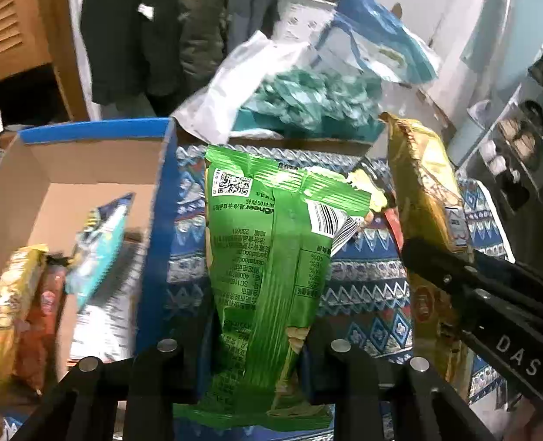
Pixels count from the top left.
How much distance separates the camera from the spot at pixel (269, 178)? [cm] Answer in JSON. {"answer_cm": 10.4}
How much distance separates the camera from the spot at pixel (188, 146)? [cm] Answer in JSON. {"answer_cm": 35.7}
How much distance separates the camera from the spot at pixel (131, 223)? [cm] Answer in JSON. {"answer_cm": 29.4}
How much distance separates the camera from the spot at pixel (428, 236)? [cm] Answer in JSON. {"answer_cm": 13.0}
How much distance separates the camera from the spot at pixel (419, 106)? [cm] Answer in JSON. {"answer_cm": 144.5}
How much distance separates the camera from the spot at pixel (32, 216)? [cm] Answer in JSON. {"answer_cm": 25.7}
